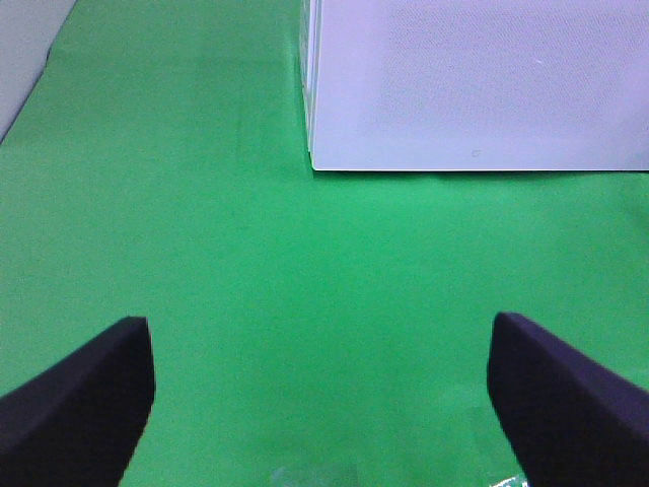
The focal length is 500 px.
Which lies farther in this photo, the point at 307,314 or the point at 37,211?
the point at 37,211

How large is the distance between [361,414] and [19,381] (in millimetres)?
246

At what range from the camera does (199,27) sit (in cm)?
72.2

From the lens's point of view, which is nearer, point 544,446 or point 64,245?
point 544,446

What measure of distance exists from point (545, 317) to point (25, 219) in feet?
1.54

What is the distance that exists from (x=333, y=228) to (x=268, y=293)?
3.68 inches

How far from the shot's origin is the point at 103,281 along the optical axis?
0.43 meters

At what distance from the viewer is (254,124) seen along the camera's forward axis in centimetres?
57.9

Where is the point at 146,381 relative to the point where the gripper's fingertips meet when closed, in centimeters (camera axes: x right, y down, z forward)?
(-4.0, 0.5, -0.5)

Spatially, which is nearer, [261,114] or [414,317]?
[414,317]

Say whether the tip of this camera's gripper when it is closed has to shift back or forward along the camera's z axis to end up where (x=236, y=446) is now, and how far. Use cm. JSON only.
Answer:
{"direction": "forward", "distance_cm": 22.0}

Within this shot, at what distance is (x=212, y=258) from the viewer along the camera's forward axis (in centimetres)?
44.7

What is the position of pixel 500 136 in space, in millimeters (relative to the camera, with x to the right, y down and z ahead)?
(173, -83, 491)

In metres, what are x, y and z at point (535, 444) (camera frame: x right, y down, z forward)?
(0.042, 0.044, 0.100)

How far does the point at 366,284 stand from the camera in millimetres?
434

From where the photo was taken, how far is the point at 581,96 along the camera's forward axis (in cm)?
46.5

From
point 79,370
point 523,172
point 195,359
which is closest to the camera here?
point 79,370

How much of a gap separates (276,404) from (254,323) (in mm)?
69

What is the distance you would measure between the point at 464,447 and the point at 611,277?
8.51 inches

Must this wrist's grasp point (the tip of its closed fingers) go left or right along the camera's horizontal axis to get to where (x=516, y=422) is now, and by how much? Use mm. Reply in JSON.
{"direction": "right", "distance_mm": 42}

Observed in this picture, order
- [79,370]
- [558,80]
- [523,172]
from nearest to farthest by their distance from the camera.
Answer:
[79,370] < [558,80] < [523,172]

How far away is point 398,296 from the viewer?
1.398 feet

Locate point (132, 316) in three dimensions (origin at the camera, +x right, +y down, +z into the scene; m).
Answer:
(-0.153, 0.076, 0.404)

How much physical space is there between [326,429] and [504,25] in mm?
340

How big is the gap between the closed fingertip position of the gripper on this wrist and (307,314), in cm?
29.4

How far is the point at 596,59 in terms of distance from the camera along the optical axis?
0.44m

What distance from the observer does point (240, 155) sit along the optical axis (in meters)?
0.54
